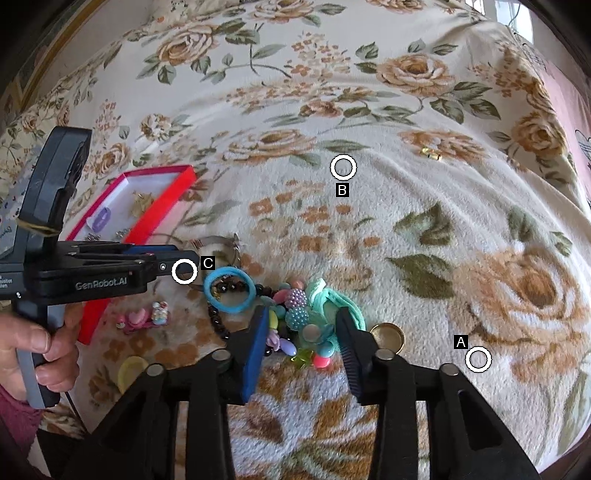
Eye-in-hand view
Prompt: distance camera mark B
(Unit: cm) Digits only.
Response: 23.5

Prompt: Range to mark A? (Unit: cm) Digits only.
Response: 9.3

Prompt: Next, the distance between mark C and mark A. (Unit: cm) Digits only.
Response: 22.4

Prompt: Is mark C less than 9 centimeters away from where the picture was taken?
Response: No.

